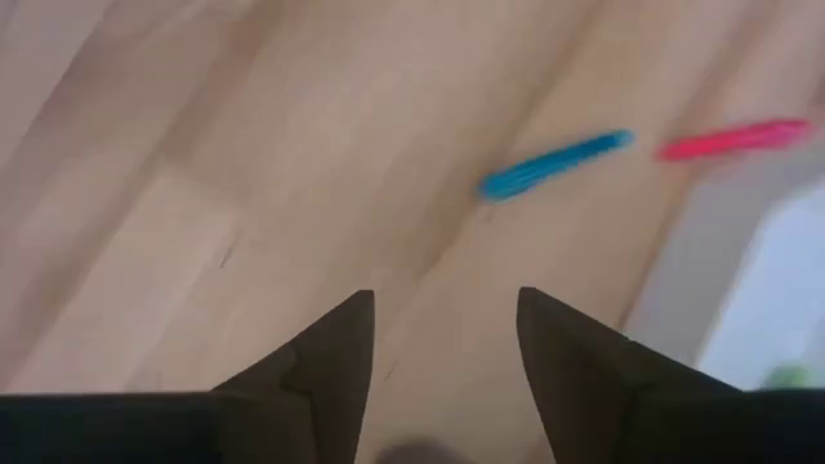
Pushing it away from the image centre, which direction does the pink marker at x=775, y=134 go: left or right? right
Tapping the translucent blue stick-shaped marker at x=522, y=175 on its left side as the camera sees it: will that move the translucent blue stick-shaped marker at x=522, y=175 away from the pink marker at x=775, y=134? no
